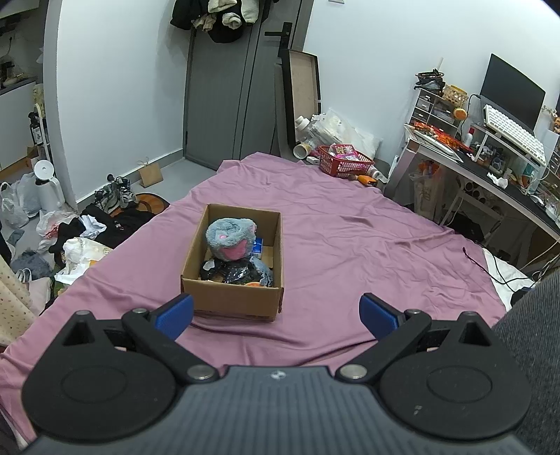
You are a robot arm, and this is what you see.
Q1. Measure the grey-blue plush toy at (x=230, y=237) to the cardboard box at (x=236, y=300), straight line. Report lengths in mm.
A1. It's about 116 millimetres.

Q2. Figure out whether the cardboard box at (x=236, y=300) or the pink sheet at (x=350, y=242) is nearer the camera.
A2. The cardboard box, by the look of it.

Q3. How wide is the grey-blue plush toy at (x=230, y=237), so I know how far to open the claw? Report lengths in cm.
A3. roughly 9.0 centimetres

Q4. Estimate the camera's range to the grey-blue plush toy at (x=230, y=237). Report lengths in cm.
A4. It's about 45.3 centimetres away.

